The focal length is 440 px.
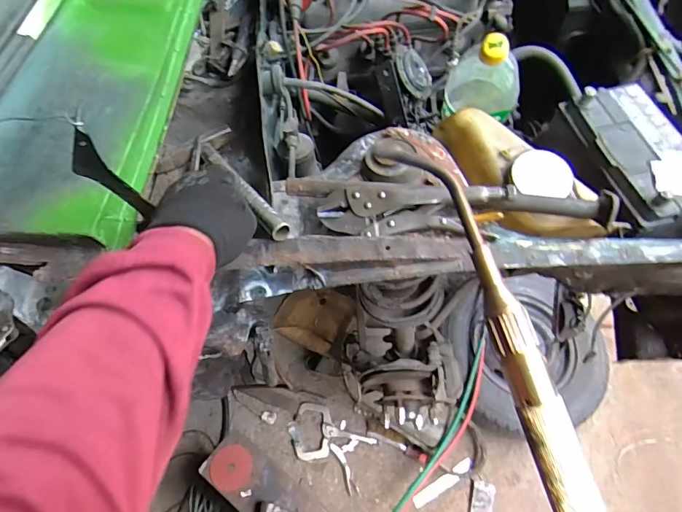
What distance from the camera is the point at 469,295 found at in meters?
1.40

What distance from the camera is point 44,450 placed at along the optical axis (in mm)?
206

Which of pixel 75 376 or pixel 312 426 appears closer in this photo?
pixel 75 376

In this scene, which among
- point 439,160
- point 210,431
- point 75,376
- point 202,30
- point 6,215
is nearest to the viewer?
point 75,376

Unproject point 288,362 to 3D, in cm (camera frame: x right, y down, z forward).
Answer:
(-17.5, 35.4, 145.6)

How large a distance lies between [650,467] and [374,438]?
900 mm

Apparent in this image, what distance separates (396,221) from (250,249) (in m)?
0.17

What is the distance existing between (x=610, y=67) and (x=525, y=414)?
810mm

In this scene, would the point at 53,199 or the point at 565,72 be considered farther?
the point at 565,72

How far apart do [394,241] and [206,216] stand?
208mm

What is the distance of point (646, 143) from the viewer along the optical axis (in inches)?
23.57

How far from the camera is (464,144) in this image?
0.58 metres

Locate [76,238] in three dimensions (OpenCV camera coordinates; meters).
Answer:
(-0.266, -0.017, 0.443)

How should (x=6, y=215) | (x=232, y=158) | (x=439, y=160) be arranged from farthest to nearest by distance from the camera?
(x=232, y=158)
(x=439, y=160)
(x=6, y=215)

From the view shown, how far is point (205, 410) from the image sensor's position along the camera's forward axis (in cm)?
135.8

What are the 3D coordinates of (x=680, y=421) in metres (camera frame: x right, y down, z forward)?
(1.135, 0.554, 1.466)

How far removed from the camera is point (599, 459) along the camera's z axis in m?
1.42

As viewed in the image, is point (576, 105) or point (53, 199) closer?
point (53, 199)

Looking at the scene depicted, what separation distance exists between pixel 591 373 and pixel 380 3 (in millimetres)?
1176

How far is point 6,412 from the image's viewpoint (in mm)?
210

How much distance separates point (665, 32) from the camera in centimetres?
73.3

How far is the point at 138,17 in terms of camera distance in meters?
0.56

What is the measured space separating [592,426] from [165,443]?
1554 millimetres
